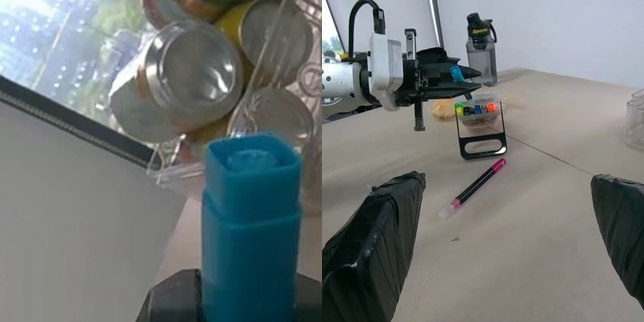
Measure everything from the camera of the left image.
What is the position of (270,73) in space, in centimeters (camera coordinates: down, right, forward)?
(-4.7, 6.1, 33.5)

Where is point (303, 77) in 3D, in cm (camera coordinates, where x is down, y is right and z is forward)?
(-4.7, 8.0, 34.0)

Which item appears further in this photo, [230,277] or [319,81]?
[319,81]

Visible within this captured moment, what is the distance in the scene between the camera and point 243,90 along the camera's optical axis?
13.72 inches

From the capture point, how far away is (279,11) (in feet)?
1.117

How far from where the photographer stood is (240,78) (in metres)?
0.342

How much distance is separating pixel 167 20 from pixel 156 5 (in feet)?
0.045

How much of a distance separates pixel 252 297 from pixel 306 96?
289 mm

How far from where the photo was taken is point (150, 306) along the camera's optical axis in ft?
0.244

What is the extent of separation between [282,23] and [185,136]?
0.317 feet

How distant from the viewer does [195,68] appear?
34.0 centimetres

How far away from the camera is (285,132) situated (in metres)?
0.338

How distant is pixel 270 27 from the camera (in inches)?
14.15

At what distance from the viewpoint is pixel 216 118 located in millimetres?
356

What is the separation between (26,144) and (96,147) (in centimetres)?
7.7

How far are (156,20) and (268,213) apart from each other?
35.0 centimetres

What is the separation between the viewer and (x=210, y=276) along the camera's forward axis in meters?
0.069

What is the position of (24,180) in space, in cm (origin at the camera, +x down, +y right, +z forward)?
(2.3, -14.8, 65.1)
